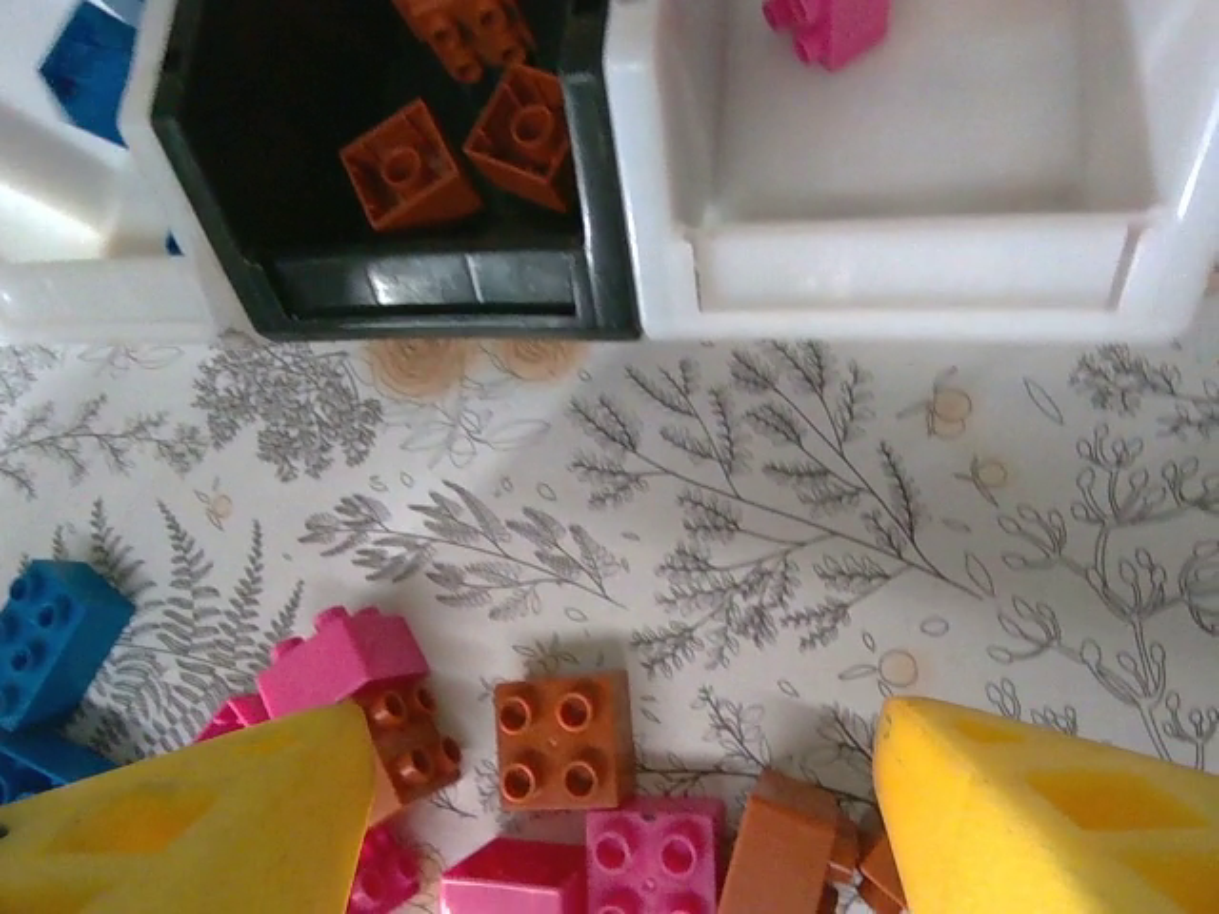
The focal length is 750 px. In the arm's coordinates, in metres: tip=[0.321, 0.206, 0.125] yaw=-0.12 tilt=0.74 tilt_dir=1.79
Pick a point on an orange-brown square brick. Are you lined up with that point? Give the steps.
Orange-brown square brick: pixel (566, 739)
Going straight down, the gripper lands at: (741, 690)
Offset right in the image ≈ -0.042 m
Offset up in the image ≈ -0.011 m
Image right, in the arm's axes = (cos(yaw), sin(yaw)) = (cos(-0.12), sin(-0.12)) = (0.993, -0.120)
Image up, in the arm's axes = (-sin(yaw), cos(yaw)) = (0.120, 0.993)
Move = offset right * image right + offset up * image up = -0.042 * (0.993, -0.120) + (-0.011) * (0.120, 0.993) = (-0.043, -0.006) m
Goal = tip + move = (0.321, 0.206) + (-0.043, -0.006) = (0.278, 0.200) m
Length of the move = sqrt((-0.043)^2 + (-0.006)^2) = 0.043 m
Lined up (within 0.02 m)? 0.043 >= 0.02, so no
